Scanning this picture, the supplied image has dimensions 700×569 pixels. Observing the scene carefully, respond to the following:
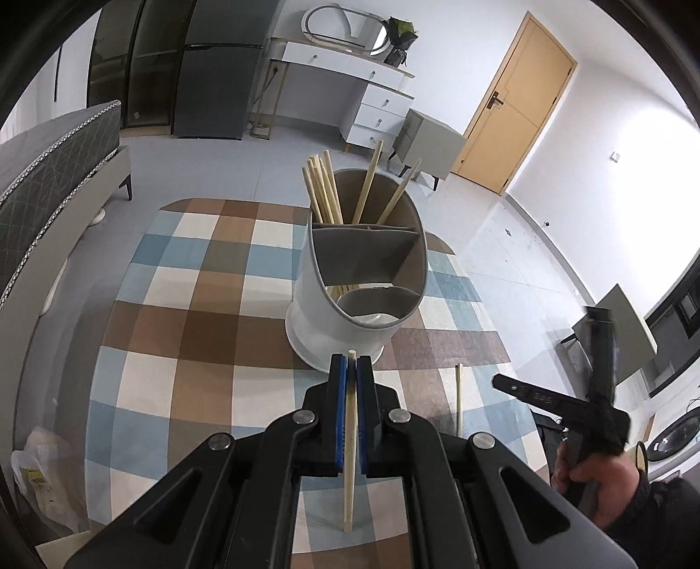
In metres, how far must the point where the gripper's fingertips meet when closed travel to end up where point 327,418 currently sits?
0.055

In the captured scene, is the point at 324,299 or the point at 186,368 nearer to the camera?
the point at 324,299

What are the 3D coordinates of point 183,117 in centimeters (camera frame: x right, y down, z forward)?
(-101.9, -111.8, 114.3)

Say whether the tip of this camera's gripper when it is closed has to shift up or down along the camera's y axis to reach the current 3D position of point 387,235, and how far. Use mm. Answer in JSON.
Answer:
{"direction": "up", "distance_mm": 89}

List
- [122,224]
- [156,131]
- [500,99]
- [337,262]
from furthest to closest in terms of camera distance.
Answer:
[500,99], [156,131], [122,224], [337,262]

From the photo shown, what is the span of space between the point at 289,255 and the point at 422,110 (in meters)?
2.251

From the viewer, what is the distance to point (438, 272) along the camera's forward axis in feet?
1.570

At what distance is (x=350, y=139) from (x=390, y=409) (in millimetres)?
1915

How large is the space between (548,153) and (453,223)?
1982mm

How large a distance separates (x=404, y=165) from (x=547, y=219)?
182.1 cm

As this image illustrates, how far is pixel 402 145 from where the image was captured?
1636mm

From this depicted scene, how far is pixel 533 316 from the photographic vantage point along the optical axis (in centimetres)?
119.9

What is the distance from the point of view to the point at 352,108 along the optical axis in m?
1.559

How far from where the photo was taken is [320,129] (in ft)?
6.153

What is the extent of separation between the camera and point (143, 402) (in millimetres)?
190

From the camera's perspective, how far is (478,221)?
1.747 metres

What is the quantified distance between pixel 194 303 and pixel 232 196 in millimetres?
902

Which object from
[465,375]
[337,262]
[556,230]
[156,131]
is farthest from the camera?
[556,230]

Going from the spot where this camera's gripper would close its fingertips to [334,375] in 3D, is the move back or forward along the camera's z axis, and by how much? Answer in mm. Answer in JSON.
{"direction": "back", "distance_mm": 31}

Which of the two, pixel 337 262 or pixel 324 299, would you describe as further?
pixel 337 262

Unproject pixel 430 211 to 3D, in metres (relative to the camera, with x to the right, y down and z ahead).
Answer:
(0.495, -0.527, 1.526)

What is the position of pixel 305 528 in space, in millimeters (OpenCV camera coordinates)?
(-38, 203, 172)

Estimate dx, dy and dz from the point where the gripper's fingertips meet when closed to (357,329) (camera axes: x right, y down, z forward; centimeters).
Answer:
(0.7, -1.1, 7.9)

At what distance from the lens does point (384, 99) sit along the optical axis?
4.618 ft

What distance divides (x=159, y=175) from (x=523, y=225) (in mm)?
3004

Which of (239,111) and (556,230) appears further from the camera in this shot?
(556,230)

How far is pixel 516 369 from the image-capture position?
2.960 ft
